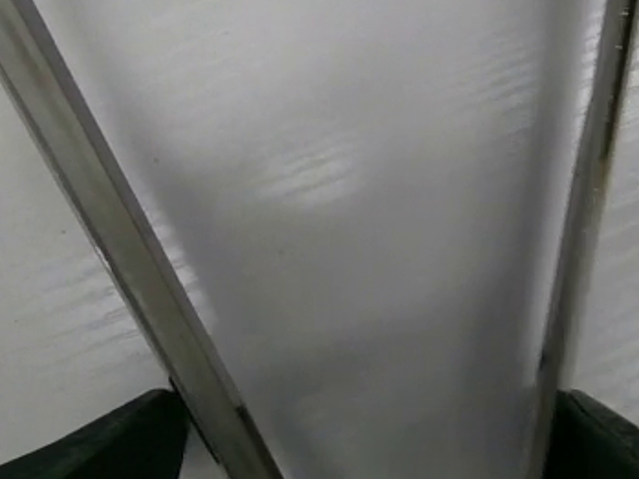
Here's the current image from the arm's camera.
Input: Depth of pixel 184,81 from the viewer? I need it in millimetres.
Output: 143 mm
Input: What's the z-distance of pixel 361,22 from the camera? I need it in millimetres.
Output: 137 mm
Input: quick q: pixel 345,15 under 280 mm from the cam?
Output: Yes
